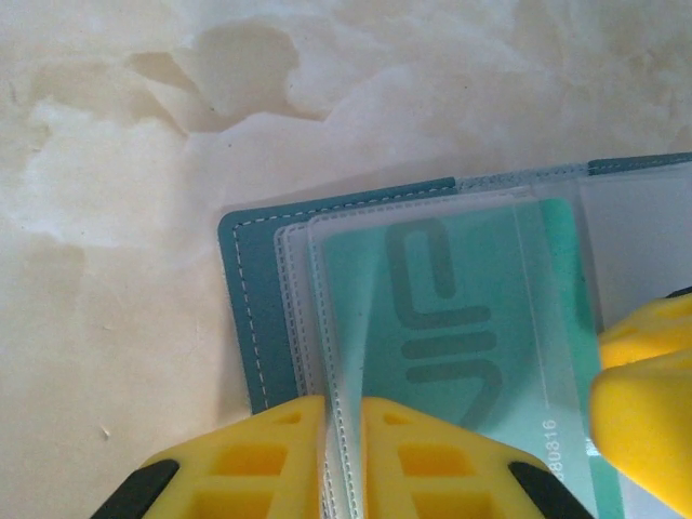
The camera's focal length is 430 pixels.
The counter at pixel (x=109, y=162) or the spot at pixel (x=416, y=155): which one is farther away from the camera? spot at pixel (x=416, y=155)
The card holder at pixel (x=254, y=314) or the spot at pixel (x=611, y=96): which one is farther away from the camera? spot at pixel (x=611, y=96)
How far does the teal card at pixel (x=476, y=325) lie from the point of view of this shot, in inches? 3.8
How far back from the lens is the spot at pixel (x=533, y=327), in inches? 3.7
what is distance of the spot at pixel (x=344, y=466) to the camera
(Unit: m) 0.094
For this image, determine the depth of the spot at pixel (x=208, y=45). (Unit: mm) 101
